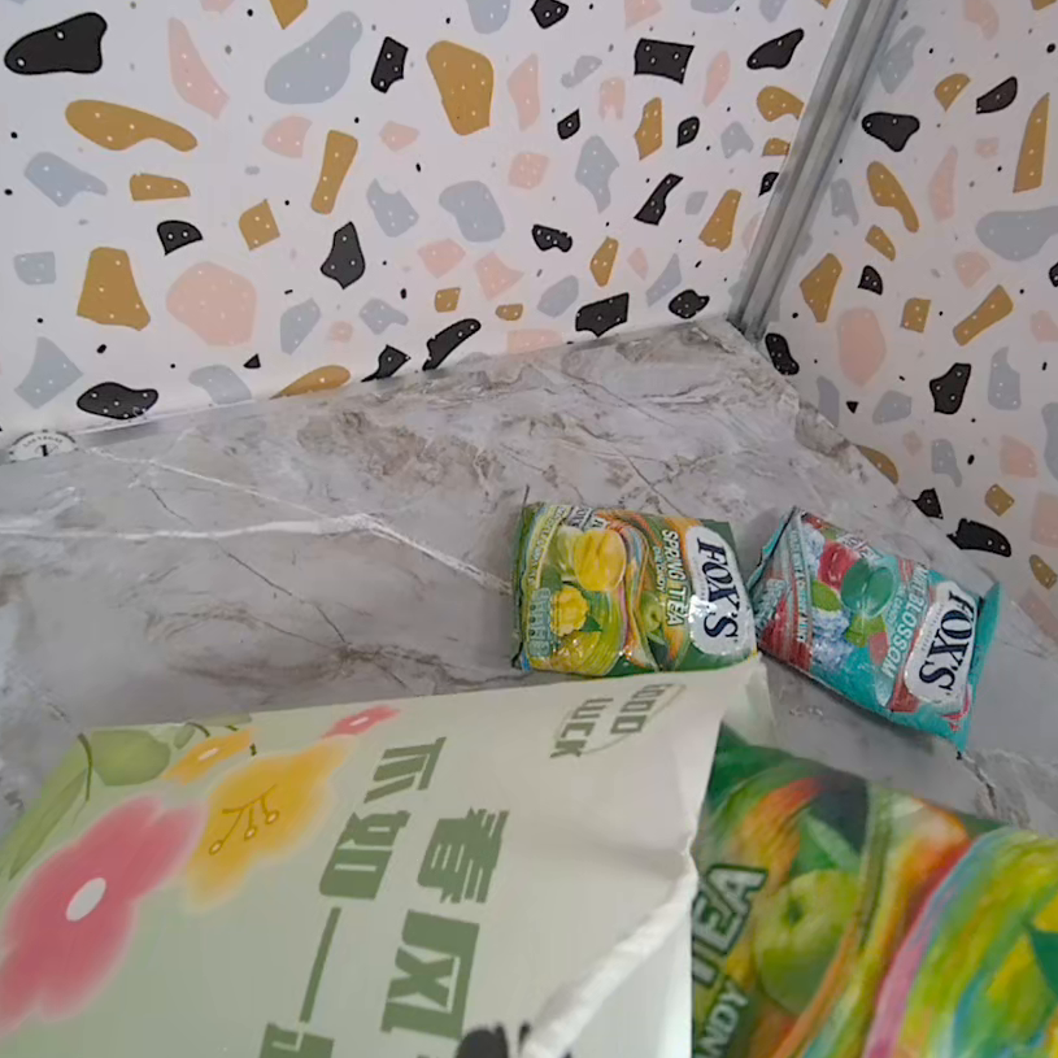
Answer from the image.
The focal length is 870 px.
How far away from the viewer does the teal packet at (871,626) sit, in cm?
approx. 53.2 centimetres
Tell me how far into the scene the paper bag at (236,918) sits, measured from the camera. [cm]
approx. 18.9 centimetres
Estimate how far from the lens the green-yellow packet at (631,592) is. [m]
approx. 0.510 metres
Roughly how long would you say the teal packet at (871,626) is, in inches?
approx. 5.6 inches
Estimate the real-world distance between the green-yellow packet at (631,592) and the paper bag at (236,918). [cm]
approx. 34.9 centimetres
